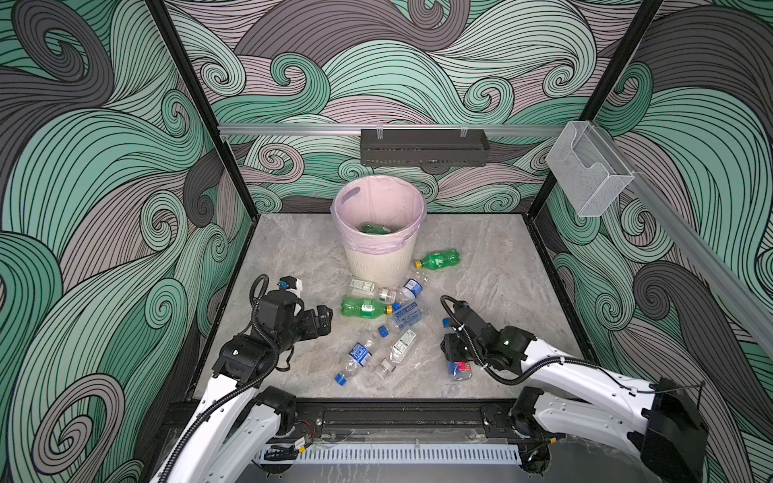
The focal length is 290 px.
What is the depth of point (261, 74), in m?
0.845
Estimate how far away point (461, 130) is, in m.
0.950
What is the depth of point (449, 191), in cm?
119.5
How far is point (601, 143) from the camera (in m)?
0.859
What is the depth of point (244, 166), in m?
1.093
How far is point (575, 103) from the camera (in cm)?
91.9
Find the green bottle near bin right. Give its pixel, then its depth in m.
(449, 258), 1.033 m
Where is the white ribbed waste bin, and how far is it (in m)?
(388, 268), 0.915 m
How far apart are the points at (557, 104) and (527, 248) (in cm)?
50.8
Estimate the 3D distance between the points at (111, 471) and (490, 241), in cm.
122.3
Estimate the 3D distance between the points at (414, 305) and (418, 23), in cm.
77.7
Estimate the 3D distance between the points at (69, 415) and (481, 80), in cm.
122.2
